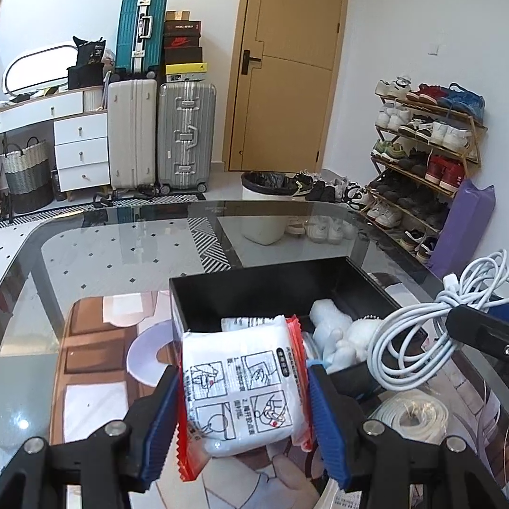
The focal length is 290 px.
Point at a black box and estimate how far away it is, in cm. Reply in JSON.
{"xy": [172, 55], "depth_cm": 127.0}
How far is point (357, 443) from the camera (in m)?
0.071
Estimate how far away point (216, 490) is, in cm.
16.2
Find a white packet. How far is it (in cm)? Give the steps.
Pixel: (243, 403)
Opposite edges: (184, 398), (297, 377)
Apparent span = √((297 − 184)² + (398 − 377)²) = 115 px
Real span ≈ 4.3 cm
Distance from the camera = focal length × real span / apparent span = 290 × 4.3 / 115 = 10.8 cm
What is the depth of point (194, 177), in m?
1.725
